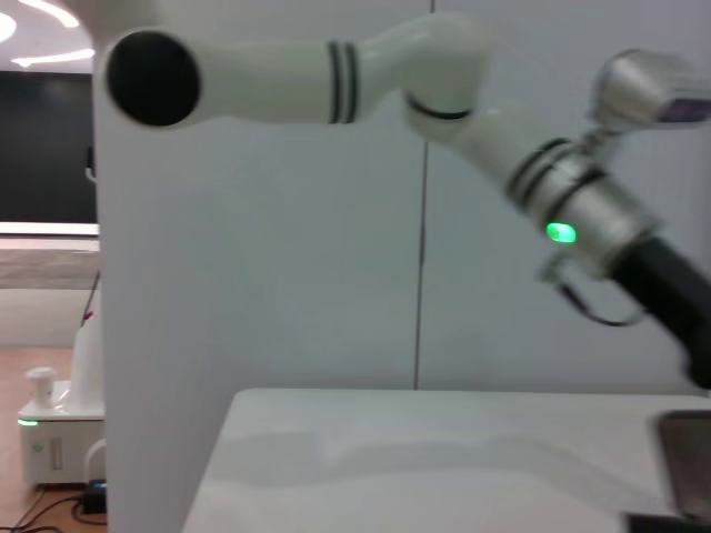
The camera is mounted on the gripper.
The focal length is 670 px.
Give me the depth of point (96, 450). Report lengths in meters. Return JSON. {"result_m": 2.031}
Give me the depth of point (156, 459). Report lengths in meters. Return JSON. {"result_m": 0.797}
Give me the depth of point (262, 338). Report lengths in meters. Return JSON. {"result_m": 0.779}
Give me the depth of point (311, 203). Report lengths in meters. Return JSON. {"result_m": 0.750}
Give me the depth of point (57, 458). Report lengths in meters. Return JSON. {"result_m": 2.066}
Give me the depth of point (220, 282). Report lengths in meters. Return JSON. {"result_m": 0.760}
